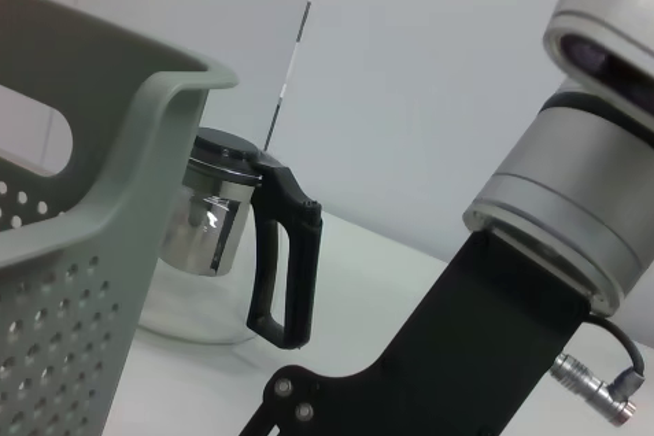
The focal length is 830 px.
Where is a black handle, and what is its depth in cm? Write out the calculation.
Location: (280, 202)
Endpoints: (281, 347), (288, 169)
Span in pixels = √((288 − 281)² + (347 − 169)²) = 178 px
True span ≈ 10.7 cm
Distance from the camera = focal length × true span ÷ span in pixels = 830 × 10.7 ÷ 178 = 49.9 cm
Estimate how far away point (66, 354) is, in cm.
23.4
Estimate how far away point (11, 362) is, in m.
0.208
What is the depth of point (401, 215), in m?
0.906
